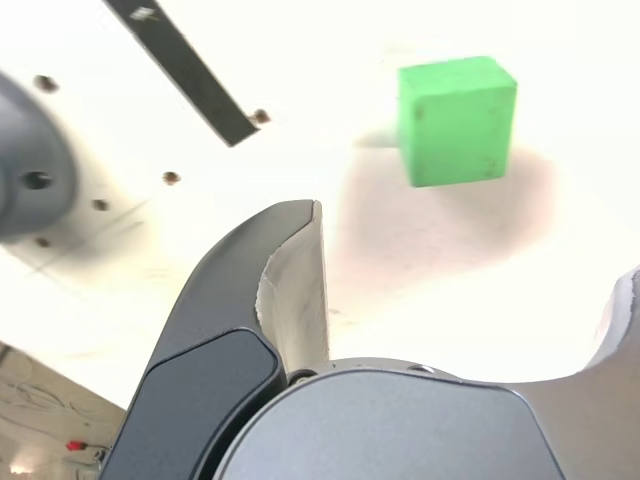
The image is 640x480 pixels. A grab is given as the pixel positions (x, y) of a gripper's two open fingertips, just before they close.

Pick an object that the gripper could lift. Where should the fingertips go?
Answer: [[363, 120], [529, 109]]

